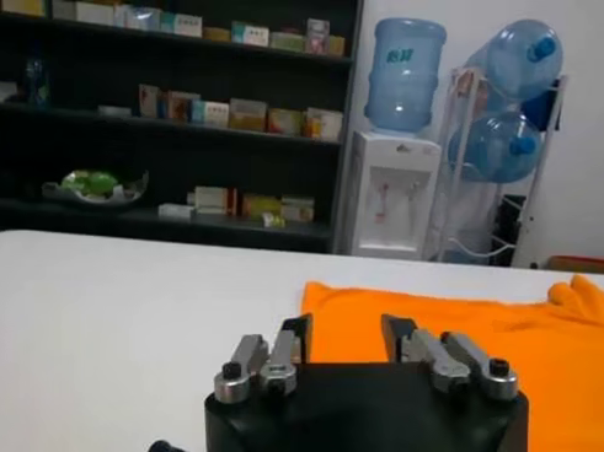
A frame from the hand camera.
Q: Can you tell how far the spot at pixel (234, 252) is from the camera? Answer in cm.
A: The depth is 58.1 centimeters.
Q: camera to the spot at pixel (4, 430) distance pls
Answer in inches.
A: Around 10.9 inches.
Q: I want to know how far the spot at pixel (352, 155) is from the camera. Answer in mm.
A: The spot at pixel (352, 155) sits about 1692 millimeters away.
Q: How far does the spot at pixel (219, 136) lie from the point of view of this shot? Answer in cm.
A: Roughly 181.0 centimeters from the viewpoint.
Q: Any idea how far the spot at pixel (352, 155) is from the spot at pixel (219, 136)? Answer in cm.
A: Just about 59.2 centimeters.
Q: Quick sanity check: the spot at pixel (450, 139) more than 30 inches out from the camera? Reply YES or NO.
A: YES
